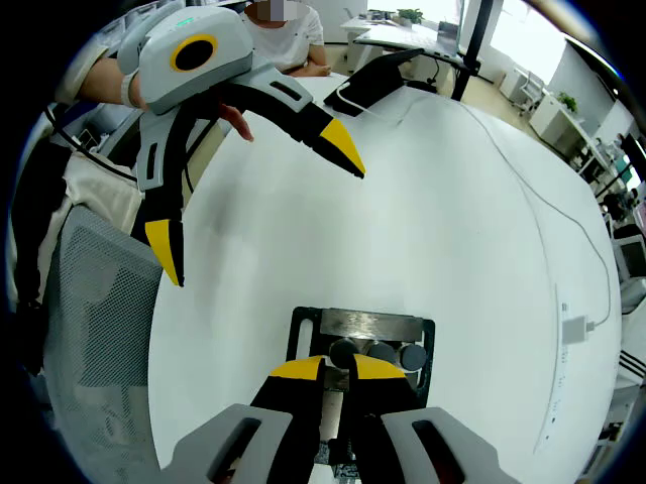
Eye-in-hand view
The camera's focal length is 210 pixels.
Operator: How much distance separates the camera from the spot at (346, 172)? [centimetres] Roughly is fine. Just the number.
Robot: 26
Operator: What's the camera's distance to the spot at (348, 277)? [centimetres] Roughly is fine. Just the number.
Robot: 21
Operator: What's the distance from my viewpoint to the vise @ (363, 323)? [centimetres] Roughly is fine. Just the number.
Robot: 15
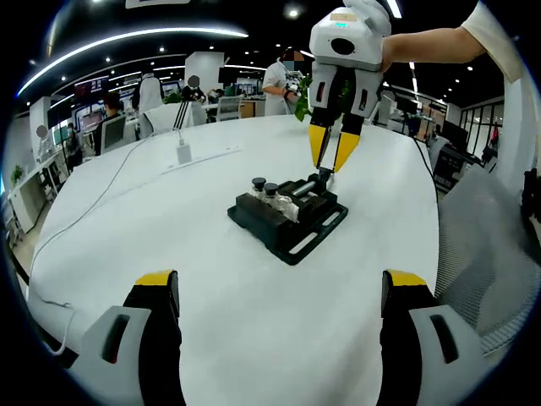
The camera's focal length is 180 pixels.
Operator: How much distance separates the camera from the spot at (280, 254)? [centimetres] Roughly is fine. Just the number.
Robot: 20
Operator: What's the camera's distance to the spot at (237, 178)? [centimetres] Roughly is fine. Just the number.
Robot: 37
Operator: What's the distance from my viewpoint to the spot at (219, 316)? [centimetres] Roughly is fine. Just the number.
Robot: 13
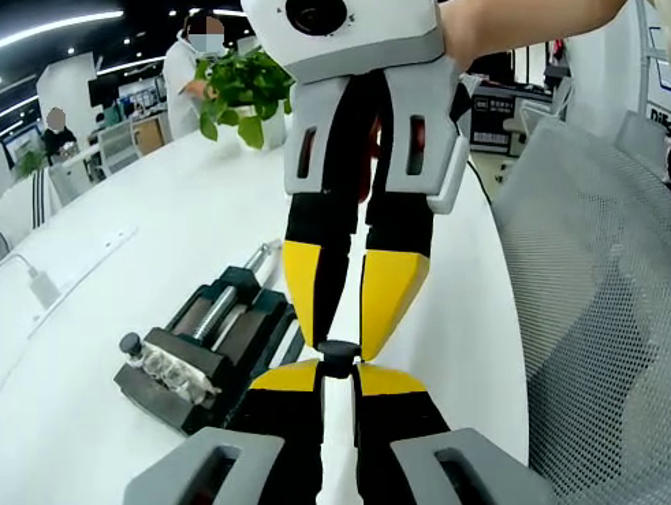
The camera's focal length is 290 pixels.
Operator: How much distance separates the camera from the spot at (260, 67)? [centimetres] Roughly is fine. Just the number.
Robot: 56
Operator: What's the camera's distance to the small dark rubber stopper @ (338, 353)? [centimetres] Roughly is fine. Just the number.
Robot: 12
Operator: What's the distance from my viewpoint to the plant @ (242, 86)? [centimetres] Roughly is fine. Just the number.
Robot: 57
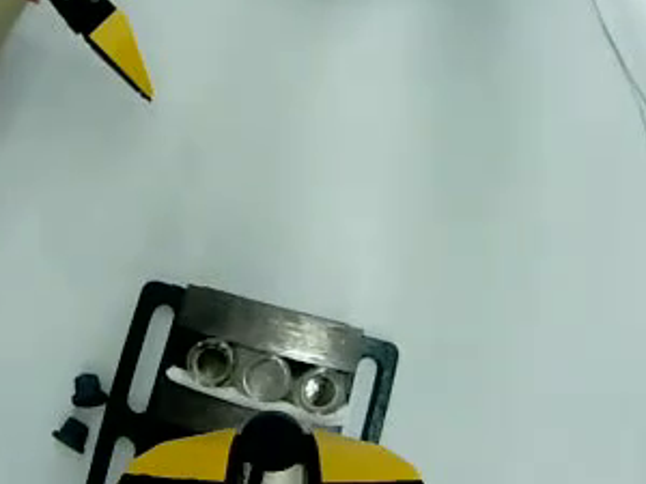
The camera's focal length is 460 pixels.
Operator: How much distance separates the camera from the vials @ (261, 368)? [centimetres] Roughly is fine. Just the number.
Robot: 18
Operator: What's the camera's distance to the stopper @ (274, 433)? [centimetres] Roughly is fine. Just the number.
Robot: 12
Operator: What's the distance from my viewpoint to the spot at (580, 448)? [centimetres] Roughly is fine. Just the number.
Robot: 24
